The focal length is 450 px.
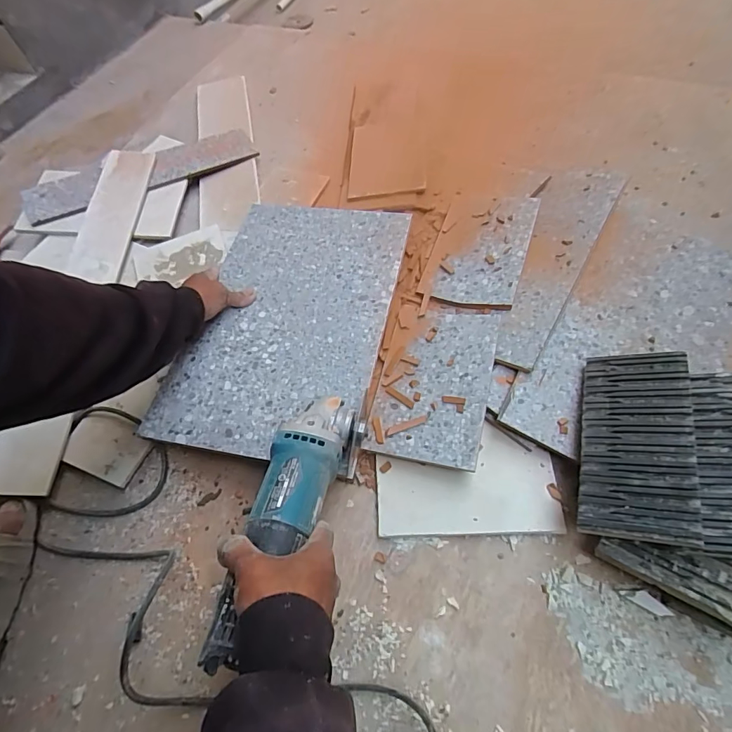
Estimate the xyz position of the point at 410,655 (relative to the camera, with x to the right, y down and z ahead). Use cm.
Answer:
(4.3, 27.8, 43.2)

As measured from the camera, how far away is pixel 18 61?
1.022 m

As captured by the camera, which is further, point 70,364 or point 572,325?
point 572,325

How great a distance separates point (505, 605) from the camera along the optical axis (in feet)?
1.458

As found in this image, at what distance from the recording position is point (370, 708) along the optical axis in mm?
414

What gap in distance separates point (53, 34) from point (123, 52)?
163 mm

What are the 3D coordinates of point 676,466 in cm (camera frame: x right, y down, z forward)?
(28.2, 9.1, 40.8)

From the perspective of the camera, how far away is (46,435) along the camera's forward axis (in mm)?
577

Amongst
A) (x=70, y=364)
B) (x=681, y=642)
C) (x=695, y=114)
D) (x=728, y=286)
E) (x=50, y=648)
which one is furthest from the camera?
(x=695, y=114)

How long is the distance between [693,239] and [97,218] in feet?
2.950

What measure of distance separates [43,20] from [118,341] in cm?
107.2

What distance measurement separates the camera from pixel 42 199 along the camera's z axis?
74.3 cm

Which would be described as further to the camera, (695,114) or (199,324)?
(695,114)

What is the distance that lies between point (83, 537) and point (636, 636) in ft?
1.960

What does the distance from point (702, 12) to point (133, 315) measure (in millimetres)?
1435

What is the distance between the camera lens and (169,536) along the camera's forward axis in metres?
0.519

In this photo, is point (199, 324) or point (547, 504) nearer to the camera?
point (547, 504)

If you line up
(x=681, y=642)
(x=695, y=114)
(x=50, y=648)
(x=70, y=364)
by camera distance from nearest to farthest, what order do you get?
(x=70, y=364)
(x=681, y=642)
(x=50, y=648)
(x=695, y=114)

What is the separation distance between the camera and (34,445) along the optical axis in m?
0.567

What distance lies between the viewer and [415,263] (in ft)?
2.128

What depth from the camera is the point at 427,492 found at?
502 millimetres

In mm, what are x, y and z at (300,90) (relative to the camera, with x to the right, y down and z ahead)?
(-144, -605, 986)

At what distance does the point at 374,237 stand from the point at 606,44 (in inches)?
33.37
